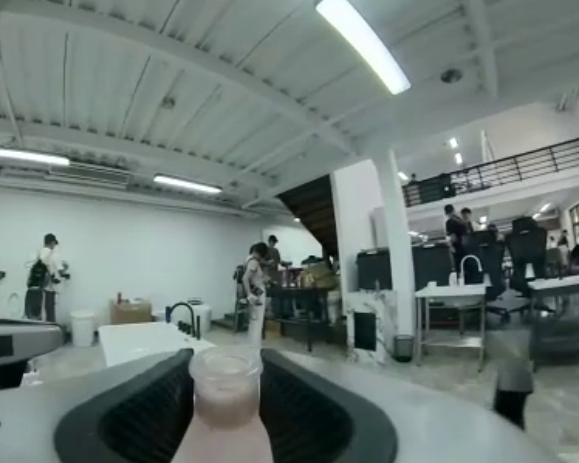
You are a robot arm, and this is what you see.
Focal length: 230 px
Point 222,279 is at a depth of 5.8 metres.
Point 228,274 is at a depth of 5.9 metres.
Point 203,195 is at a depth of 5.5 metres.
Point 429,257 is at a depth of 3.3 metres.
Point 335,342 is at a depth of 3.8 metres.
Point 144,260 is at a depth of 4.4 metres.
